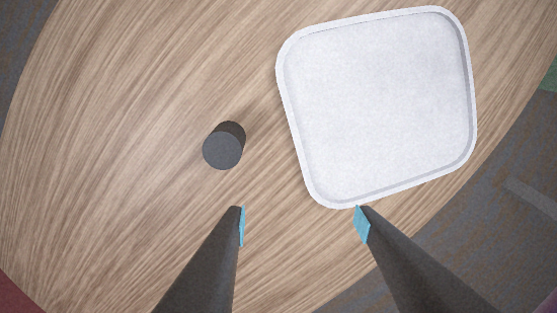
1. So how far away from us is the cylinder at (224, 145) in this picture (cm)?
around 24.6 centimetres
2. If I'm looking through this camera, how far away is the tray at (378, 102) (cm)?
around 28.5 centimetres
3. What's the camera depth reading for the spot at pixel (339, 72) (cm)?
around 27.3 centimetres
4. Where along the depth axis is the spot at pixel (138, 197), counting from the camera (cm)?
around 31.5 centimetres
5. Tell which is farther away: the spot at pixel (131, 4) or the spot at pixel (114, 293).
the spot at pixel (114, 293)
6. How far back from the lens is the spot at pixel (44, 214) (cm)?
around 32.3 centimetres
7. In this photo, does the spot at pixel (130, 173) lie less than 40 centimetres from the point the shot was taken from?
yes
